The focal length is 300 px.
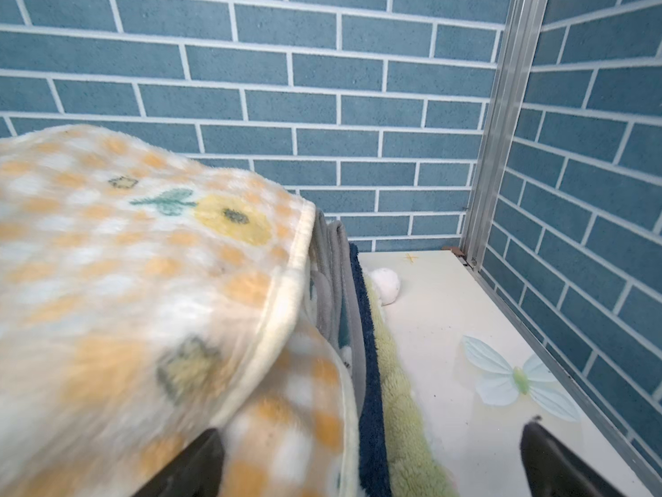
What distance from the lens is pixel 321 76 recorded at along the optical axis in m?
0.415

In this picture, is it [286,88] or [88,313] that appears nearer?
[88,313]

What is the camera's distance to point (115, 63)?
394 mm

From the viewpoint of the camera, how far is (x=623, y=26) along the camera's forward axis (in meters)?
0.269

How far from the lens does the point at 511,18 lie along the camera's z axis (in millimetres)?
392

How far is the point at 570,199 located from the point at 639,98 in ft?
0.350

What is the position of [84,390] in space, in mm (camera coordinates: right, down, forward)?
(-60, 33, 79)

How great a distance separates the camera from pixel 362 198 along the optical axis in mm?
494

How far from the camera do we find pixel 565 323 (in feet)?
1.114

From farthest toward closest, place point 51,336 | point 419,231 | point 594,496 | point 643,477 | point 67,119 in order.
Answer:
point 419,231 → point 67,119 → point 643,477 → point 51,336 → point 594,496

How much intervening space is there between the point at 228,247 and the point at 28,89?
44.0 centimetres

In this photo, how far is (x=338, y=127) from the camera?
445mm

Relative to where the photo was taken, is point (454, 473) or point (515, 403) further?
point (515, 403)

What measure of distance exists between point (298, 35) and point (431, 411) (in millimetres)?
422

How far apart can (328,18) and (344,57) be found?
0.042 metres

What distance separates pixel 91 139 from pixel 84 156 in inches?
0.88

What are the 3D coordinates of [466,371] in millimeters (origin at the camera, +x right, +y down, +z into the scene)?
(135, 114, 279)

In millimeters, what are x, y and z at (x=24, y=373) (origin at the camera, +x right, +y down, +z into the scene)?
(-72, 28, 79)

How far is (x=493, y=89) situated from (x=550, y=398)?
395 mm

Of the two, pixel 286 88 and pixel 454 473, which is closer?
pixel 454 473

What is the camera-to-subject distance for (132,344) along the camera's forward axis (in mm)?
86

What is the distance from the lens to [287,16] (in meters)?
0.383

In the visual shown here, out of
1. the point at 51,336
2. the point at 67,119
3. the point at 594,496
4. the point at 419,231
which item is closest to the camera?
the point at 594,496
